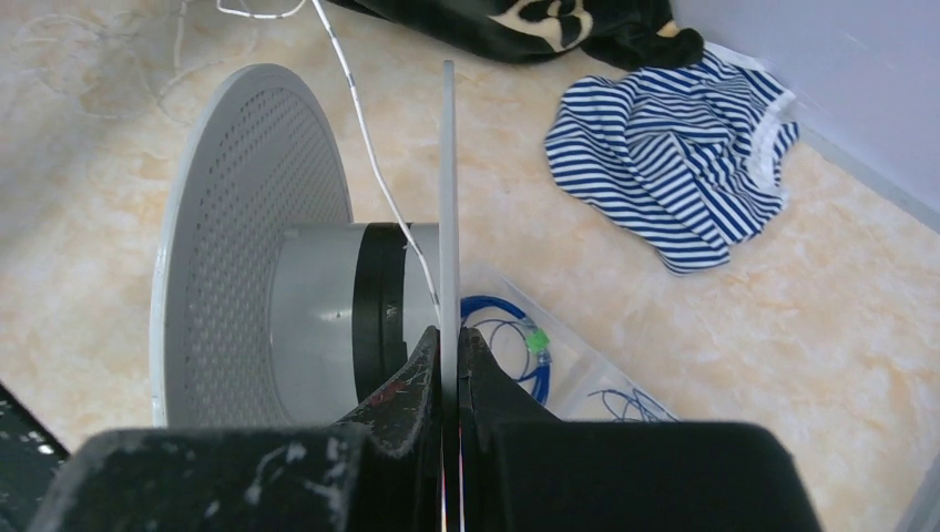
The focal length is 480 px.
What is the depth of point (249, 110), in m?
0.14
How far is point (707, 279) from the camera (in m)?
0.47
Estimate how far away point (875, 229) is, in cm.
48.5
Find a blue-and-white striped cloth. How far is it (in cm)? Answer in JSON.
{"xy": [671, 141], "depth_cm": 45.0}
